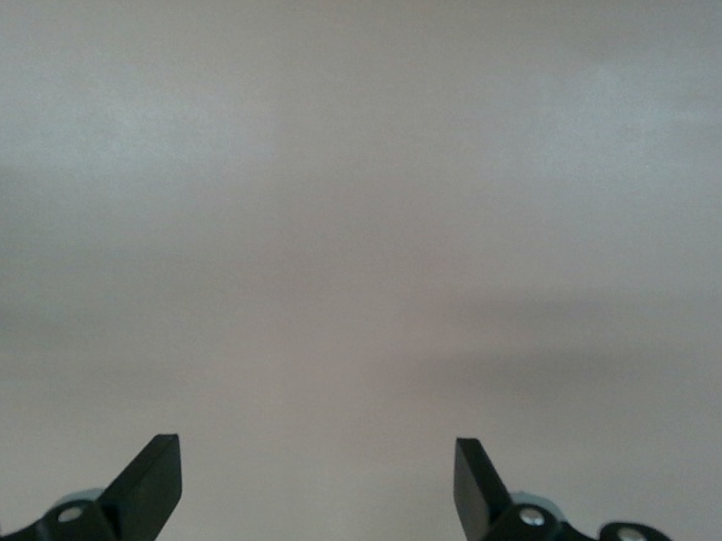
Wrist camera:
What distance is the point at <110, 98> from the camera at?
50.1 centimetres
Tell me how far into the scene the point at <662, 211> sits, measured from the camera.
53.6 centimetres
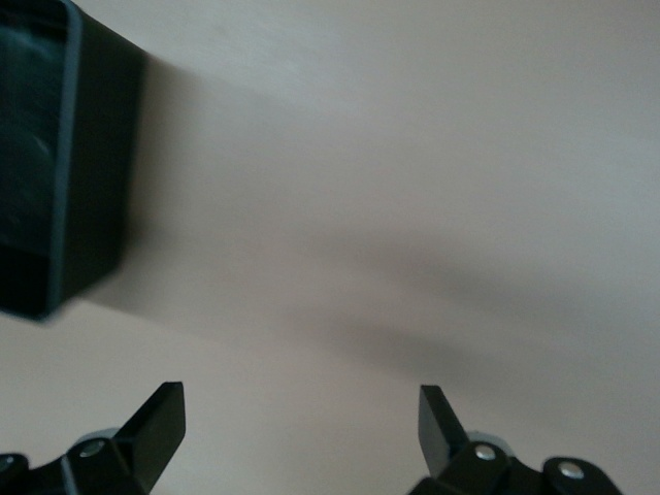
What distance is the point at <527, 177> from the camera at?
34.6 centimetres
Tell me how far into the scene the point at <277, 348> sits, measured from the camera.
39.7 centimetres
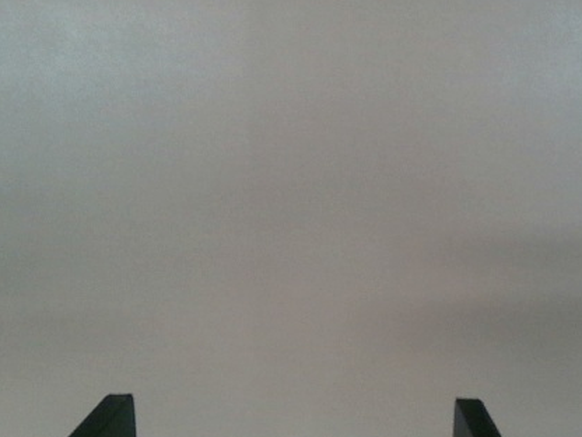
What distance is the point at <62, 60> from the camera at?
52.8 centimetres
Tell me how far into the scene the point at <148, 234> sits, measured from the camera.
54.7 centimetres
